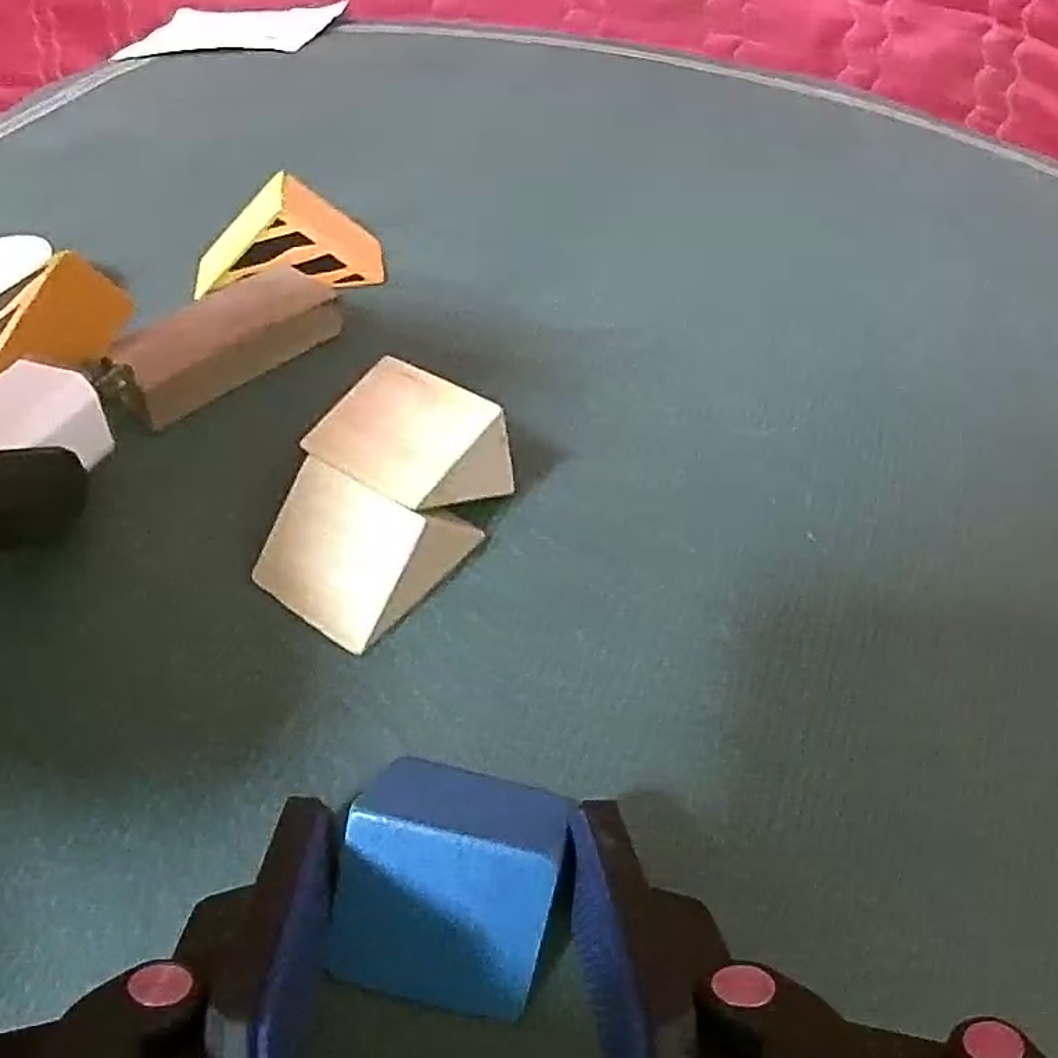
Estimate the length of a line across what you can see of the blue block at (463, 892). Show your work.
Physical size: about 2.9 cm
Edge pixels: (339, 860), (549, 914)
Size in the image = sqrt((549 - 339)^2 + (914 - 860)^2) = 217 px
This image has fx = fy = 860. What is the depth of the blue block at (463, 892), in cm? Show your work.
Distance = focal length * physical size / size in the image = 860 * 2.9 / 217 = 11.5 cm
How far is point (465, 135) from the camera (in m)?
0.334
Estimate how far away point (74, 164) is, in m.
0.335
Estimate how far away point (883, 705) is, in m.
0.146
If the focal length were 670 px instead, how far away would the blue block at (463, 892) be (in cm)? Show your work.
Distance = focal length * physical size / size in the image = 670 * 2.9 / 217 = 9.0 cm
